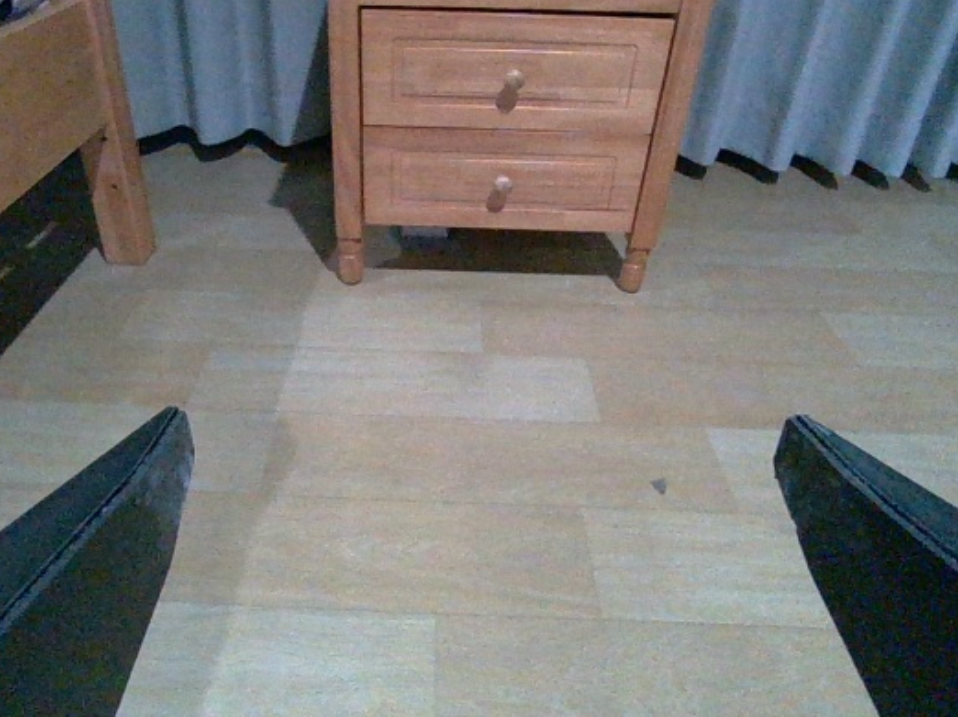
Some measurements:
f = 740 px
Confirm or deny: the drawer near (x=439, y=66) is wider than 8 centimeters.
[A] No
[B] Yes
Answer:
B
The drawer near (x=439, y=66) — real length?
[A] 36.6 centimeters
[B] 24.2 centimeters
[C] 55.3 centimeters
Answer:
A
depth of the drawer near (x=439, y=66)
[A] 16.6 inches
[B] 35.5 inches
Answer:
B
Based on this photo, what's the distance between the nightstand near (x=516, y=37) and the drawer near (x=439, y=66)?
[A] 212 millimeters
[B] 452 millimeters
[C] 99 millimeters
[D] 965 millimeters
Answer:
C
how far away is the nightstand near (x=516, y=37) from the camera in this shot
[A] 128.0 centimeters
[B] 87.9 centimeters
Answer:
B
